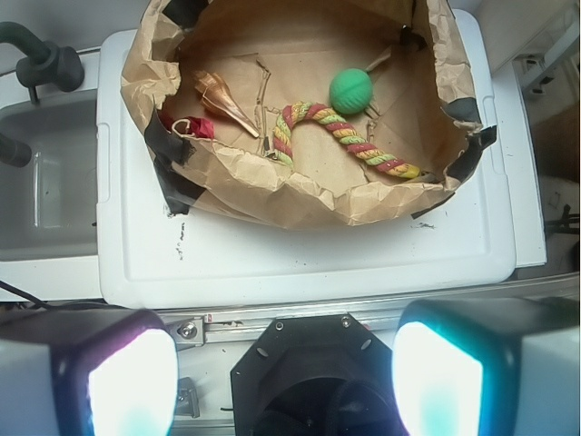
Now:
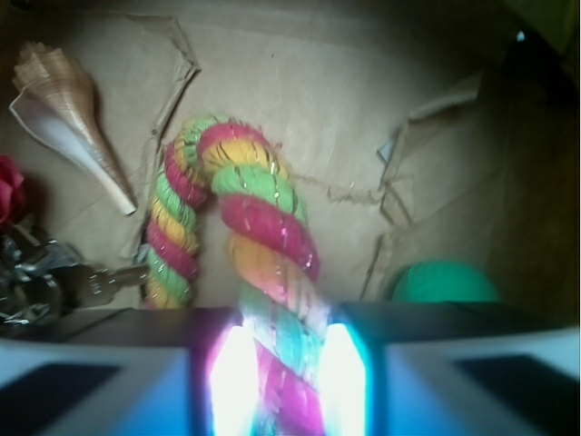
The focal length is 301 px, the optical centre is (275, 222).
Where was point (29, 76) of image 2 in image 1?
[208, 83]
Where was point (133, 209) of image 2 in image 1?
[258, 135]
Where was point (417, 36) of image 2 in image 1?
[360, 39]
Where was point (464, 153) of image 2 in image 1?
[392, 81]
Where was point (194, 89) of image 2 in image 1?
[271, 81]
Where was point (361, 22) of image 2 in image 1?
[334, 39]
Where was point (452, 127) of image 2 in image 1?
[384, 72]
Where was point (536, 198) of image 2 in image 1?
[427, 90]
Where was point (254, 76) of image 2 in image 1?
[295, 71]
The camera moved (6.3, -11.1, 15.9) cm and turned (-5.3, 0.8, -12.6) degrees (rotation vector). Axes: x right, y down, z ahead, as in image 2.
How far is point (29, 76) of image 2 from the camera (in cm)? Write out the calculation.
Same point in image 1: (208, 83)
Lens distortion: too large to triangulate
Depth ≈ 11.0 cm
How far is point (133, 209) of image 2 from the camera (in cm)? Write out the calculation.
Same point in image 1: (258, 135)
Lens distortion: small
With the camera's turn undone = (258, 135) rotated by (5.3, -0.8, 12.6) degrees = (276, 102)
Shift in x = 276 - 133 = 143 px
Pixels from centre = 276 - 275 = 1 px
Depth = (focal length × move right - pixels from centre × move ahead) / shift = (301 × 6.3 - 1 × 15.9) / 143 = (1896.3 - 15.9) / 143 = 1880.4 / 143 = 13.1 cm
